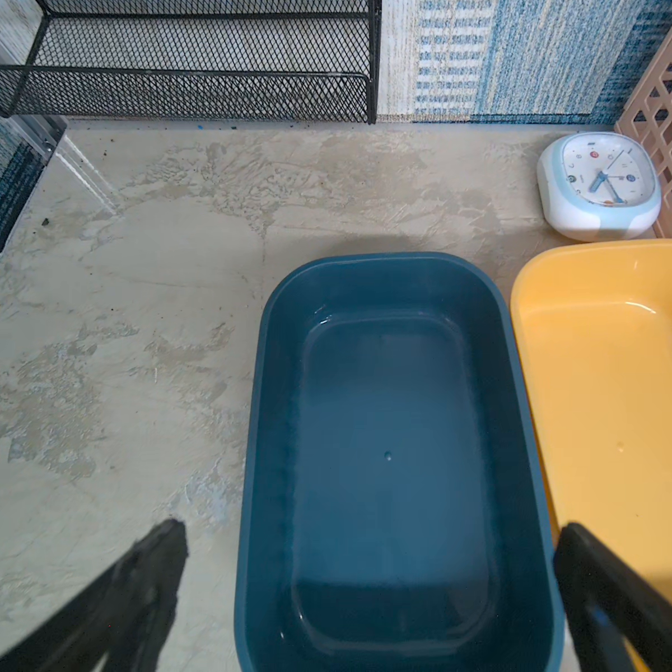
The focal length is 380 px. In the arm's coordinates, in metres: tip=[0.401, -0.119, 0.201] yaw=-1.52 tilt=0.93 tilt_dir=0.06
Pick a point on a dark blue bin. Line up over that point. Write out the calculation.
Dark blue bin: pixel (395, 565)
Going straight down, the gripper lands at: (383, 531)
Offset right in the image ≈ 0.007 m
Offset up in the image ≈ -0.019 m
Image right, in the arm's axes = (cos(yaw), sin(yaw)) = (cos(-1.52), sin(-1.52)) = (0.051, -0.999)
Image up, in the arm's axes = (-sin(yaw), cos(yaw)) = (0.999, 0.051)
Move = offset right · image right + offset up · image up = 0.007 · (0.051, -0.999) + (-0.019) · (0.999, 0.051) = (-0.019, -0.008) m
Target = tip + move = (0.401, -0.119) + (-0.019, -0.008) = (0.382, -0.127) m
Distance to move = √((-0.019)² + (-0.008)²) = 0.021 m
Lined up to begin with (within 0.02 m)? 0.021 ≥ 0.02, so no
